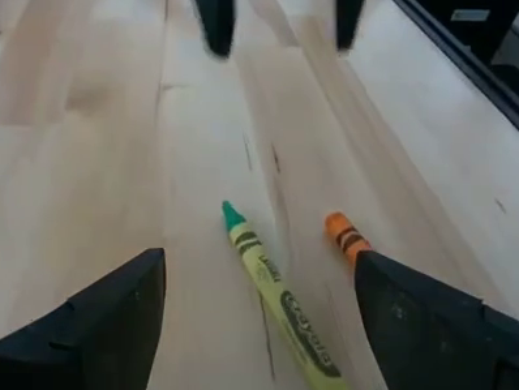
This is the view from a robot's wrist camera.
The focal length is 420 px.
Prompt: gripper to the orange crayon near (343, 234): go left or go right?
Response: right

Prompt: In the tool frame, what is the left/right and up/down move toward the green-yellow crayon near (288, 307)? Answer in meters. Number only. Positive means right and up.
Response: 0.010, -0.022

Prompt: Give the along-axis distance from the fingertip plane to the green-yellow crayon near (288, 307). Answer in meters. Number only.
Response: 0.014

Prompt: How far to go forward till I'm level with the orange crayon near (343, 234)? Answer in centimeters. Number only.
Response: 4.4

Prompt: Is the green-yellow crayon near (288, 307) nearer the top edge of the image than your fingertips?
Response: no

